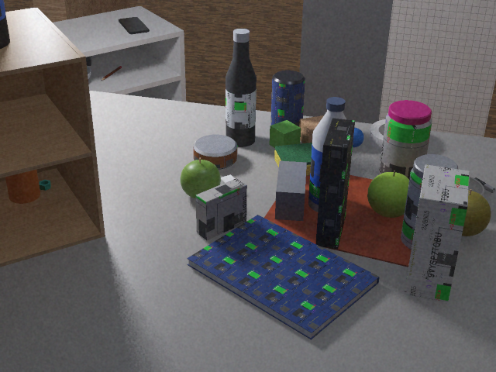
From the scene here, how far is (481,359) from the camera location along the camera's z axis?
974 mm

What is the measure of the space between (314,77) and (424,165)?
6.189 feet

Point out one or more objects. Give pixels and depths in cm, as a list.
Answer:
- jar (404, 136): 127.8 cm
- can (216, 150): 138.1 cm

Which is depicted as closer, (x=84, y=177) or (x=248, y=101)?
(x=84, y=177)

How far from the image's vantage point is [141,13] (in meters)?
2.584

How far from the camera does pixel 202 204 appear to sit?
116.6 cm

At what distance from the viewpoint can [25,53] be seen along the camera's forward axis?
104.3 cm

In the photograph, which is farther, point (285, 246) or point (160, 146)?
point (160, 146)

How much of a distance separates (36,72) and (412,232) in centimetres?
69.1

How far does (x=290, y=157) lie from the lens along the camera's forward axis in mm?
1366

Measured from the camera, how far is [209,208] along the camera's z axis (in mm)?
1167

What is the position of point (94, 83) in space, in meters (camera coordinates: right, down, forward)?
(-0.512, -0.344, 2.448)

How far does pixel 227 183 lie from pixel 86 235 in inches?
9.65

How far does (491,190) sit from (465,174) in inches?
12.16

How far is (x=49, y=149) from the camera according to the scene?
1.121 meters

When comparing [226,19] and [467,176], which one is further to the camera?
[226,19]

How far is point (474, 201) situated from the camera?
117.4 centimetres

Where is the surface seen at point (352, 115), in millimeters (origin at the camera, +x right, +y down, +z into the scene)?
(427, -288, 3000)
